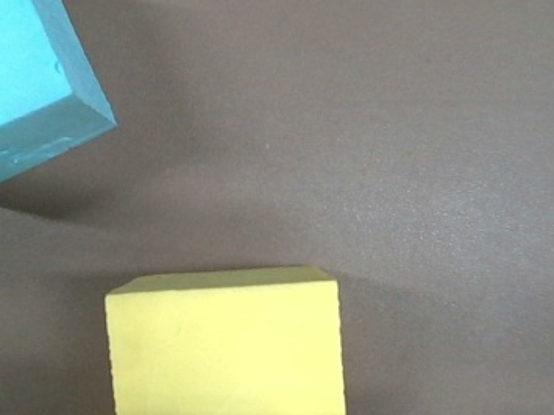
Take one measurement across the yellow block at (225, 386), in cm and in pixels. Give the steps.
True size ≈ 6.2 cm
Endpoints: (115, 396), (342, 376)
Size in the image = √((342 − 115)² + (396 − 376)²) = 228 px
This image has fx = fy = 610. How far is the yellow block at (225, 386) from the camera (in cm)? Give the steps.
Distance = focal length × true size / size in the image = 610 × 6.2 / 228 = 16.6 cm
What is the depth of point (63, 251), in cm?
22.0
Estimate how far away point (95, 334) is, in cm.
22.1
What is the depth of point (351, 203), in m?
0.225
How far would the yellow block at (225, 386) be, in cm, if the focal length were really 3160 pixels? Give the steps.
Distance = focal length × true size / size in the image = 3160 × 6.2 / 228 = 85.9 cm
